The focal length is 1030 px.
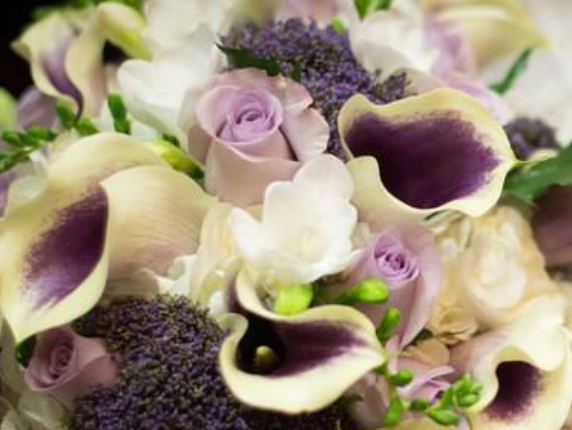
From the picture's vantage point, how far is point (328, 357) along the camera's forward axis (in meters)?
0.44

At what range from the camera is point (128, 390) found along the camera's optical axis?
1.53 ft

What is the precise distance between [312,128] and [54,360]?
0.16 meters

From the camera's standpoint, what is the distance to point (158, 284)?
0.49m

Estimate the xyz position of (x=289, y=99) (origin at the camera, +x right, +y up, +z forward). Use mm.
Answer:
(2, 56, 510)

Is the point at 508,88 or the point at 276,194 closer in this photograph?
the point at 276,194

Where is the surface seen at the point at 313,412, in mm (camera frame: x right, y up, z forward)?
(13, -90, 471)

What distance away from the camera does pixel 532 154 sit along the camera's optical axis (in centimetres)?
57

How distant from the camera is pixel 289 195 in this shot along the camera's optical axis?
463mm

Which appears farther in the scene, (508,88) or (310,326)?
(508,88)

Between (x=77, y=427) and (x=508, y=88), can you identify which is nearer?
(x=77, y=427)

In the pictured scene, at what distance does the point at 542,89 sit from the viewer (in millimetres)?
907

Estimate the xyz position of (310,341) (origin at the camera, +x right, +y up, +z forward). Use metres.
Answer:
(0.01, -0.06, 0.45)

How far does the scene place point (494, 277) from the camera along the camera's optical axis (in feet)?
1.62

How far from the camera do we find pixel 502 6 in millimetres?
651

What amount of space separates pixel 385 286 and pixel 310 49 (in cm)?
15

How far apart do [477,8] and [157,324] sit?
0.98ft

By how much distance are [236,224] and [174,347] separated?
0.06 m

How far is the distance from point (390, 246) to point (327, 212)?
0.03 metres

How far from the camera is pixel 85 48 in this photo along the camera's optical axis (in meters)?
0.60

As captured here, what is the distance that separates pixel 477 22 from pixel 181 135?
21 centimetres
